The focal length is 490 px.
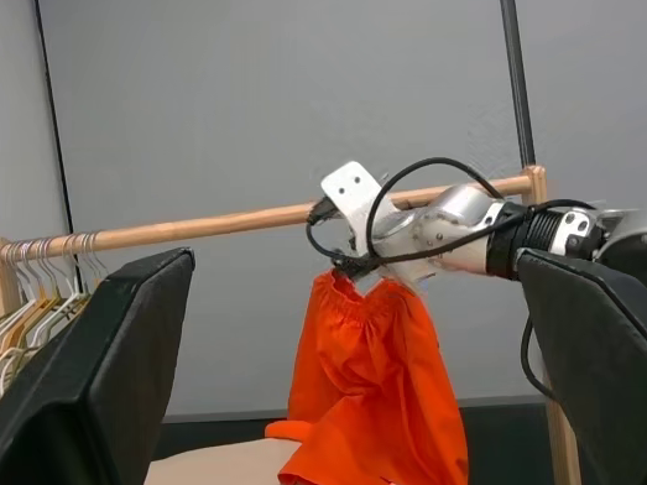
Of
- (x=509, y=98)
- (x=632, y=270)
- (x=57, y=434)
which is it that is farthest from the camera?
(x=509, y=98)

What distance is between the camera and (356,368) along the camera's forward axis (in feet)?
1.840

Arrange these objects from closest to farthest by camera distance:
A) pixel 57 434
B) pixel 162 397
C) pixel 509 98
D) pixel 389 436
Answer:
pixel 57 434 → pixel 162 397 → pixel 389 436 → pixel 509 98

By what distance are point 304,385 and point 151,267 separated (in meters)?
0.632

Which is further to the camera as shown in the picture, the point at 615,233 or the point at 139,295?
the point at 615,233

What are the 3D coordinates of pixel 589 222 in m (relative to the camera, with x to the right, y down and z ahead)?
(0.183, -0.014, 0.337)

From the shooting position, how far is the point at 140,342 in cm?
7.3

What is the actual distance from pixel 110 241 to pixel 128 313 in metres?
0.656

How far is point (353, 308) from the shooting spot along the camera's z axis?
0.555 meters

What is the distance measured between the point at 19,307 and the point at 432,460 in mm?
575

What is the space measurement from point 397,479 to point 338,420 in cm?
9.2

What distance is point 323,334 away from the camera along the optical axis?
23.51 inches

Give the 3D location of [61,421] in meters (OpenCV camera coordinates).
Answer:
(-0.033, 0.023, 0.060)

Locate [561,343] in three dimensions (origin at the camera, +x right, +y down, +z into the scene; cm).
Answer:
(4.4, 1.9, 9.1)

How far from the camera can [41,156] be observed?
1183 millimetres

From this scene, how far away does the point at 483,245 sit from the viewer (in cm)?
38.4

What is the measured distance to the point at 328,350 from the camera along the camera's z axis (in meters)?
0.589

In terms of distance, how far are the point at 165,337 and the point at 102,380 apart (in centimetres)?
2.1

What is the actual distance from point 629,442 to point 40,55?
149.3cm

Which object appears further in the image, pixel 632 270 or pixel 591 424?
pixel 632 270

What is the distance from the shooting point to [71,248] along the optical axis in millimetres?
655

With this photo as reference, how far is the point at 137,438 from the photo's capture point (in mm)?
72
